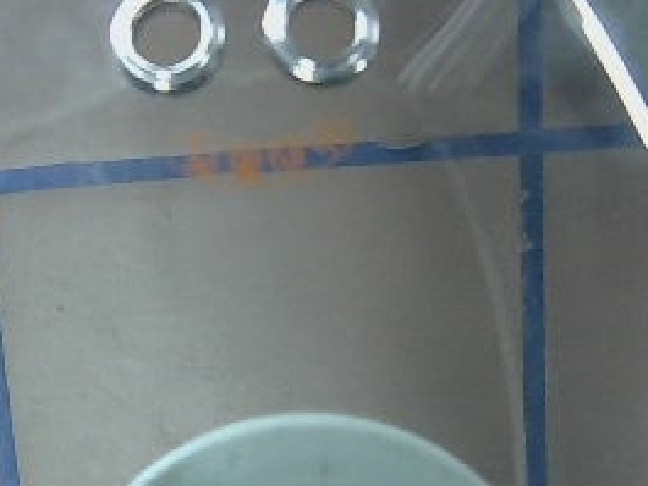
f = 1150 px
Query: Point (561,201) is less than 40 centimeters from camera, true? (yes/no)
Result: no
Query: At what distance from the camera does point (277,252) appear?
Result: 49.3 centimeters
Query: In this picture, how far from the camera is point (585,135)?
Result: 49.4 centimeters
